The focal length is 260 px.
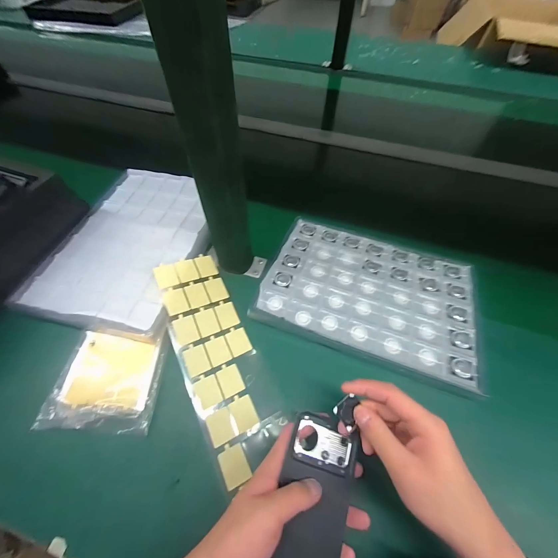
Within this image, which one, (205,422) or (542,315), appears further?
(542,315)

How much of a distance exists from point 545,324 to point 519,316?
69 millimetres

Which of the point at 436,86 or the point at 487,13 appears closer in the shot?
the point at 436,86

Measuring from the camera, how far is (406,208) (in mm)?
1024

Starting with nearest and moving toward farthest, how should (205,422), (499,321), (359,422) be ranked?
(359,422)
(205,422)
(499,321)

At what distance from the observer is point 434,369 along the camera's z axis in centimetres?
32.7

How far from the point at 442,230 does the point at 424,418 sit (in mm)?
927

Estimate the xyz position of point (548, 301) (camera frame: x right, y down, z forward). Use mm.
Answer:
(705, 59, 666)

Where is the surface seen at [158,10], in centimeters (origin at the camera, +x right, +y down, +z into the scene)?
(-8.0, -17.9, 17.0)

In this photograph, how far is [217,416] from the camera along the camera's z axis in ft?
0.990

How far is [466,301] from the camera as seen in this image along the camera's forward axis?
0.389 m

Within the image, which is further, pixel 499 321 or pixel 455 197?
pixel 455 197

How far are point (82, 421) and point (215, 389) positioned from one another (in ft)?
0.487

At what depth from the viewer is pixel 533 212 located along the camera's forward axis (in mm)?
713

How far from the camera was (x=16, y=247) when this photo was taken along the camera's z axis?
0.360 m

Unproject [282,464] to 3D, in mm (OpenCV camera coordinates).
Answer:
(3, 169, 234)

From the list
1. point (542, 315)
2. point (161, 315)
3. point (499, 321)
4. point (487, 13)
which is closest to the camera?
point (161, 315)

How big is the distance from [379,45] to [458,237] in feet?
2.672

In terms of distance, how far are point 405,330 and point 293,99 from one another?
1.055m

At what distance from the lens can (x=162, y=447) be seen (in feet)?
0.941

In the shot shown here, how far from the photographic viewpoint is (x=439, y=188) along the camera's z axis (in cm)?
91.8

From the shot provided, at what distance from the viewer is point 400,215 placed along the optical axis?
104.2cm

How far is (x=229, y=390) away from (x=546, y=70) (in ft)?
5.002
